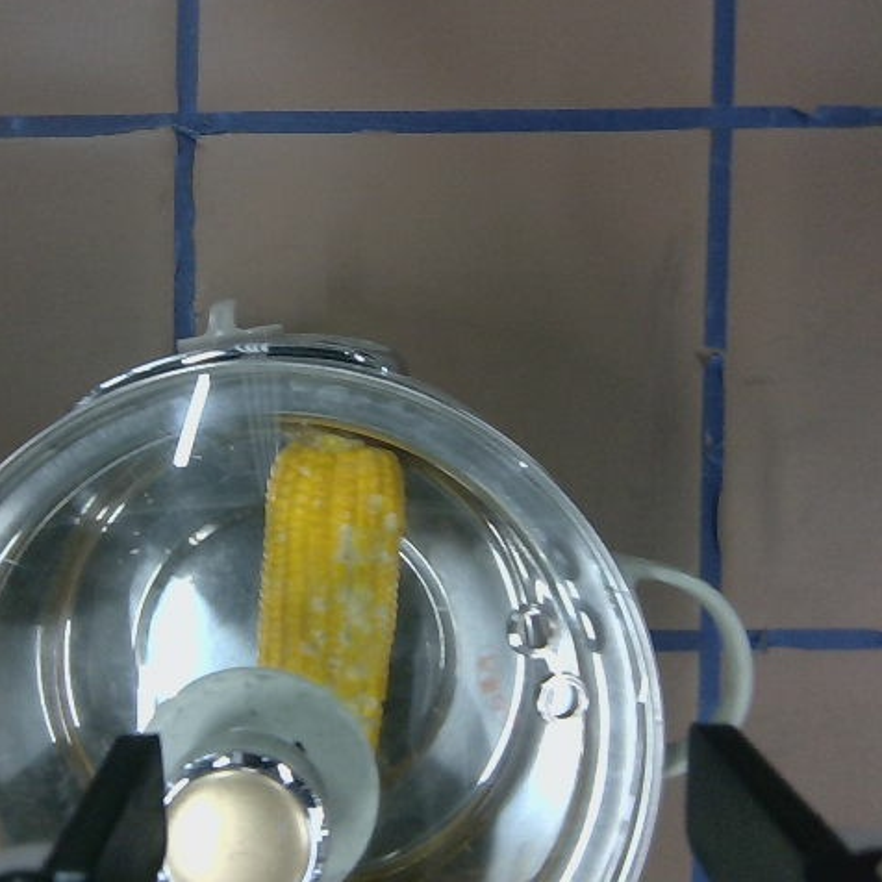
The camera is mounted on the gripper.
1. What move do the gripper fingers need, in their own frame, to reach the corn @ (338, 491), in cm? A rough figure will do.
2 left, 2 up, 15 forward
2. How far forward of the tool tip is the lid, along the tool axis, in cm? A rough figure will do. Leave out the unit.
18
3. Looking at the gripper, is the lid off to its left or its right?
left
